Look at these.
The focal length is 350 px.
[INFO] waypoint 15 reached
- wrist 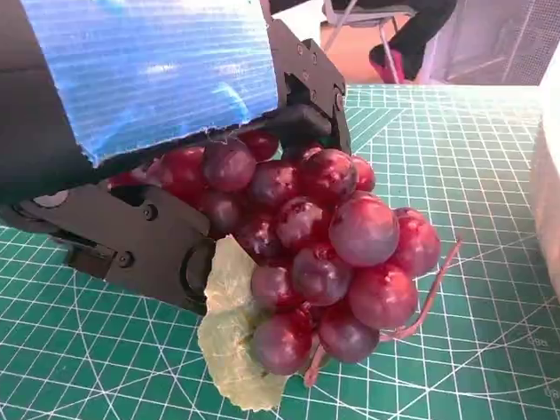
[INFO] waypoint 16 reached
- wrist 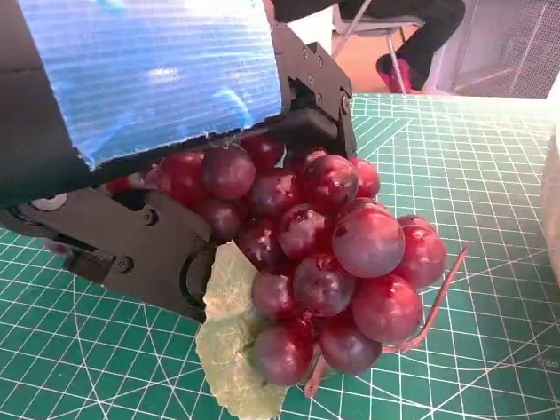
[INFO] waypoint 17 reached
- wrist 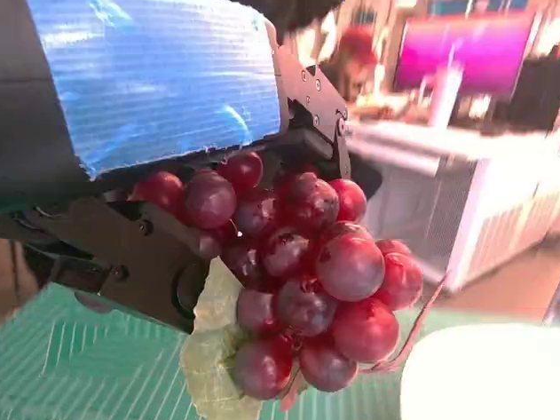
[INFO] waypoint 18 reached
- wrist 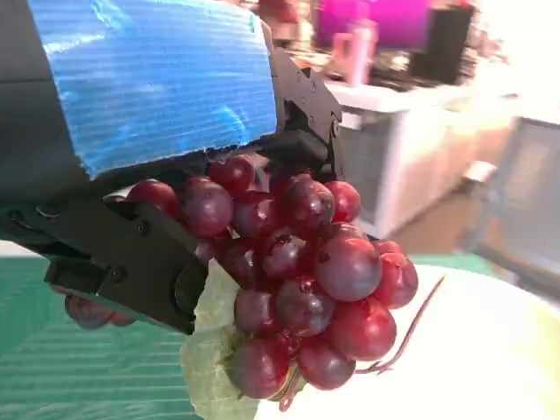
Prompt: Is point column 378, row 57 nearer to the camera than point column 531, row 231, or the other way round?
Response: Point column 531, row 231 is nearer.

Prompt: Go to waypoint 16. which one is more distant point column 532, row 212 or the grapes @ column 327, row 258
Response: That would be point column 532, row 212.

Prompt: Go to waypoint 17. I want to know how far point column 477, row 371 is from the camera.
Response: Roughly 264 millimetres from the viewpoint.

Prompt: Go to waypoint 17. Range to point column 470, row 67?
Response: Point column 470, row 67 sits about 2082 millimetres away.

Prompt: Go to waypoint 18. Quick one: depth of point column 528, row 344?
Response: Around 254 millimetres.

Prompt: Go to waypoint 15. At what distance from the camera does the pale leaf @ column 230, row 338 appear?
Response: It's about 97 millimetres away.

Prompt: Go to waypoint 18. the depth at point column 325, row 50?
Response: Depth: 2358 millimetres.

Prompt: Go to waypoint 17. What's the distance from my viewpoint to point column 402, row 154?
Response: 1874 millimetres.

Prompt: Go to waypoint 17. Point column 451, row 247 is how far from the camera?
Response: Around 1948 millimetres.

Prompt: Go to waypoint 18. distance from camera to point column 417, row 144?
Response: Roughly 2030 millimetres from the viewpoint.

